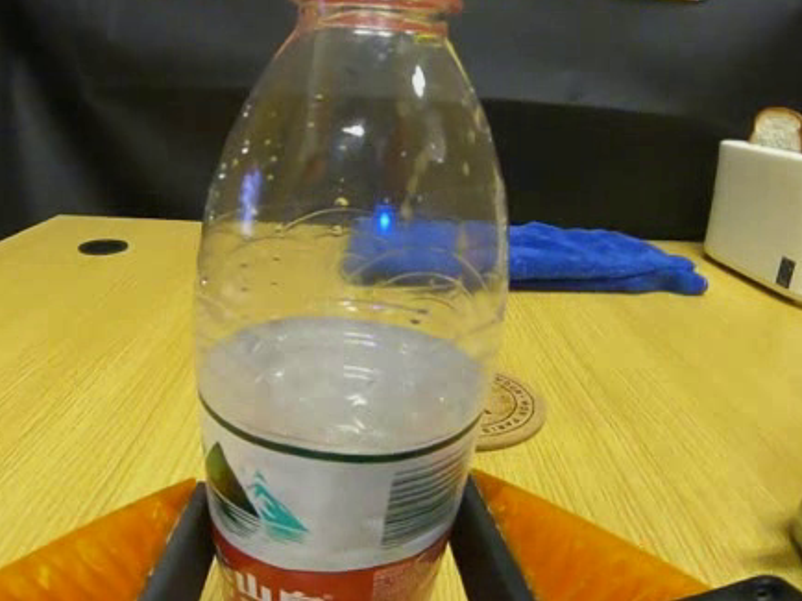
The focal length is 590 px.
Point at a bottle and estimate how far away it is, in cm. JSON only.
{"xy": [355, 204], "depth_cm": 8.9}
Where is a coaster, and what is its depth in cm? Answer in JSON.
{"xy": [512, 407], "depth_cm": 29.1}
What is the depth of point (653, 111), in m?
0.642
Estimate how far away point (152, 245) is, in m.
0.592
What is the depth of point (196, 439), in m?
0.257
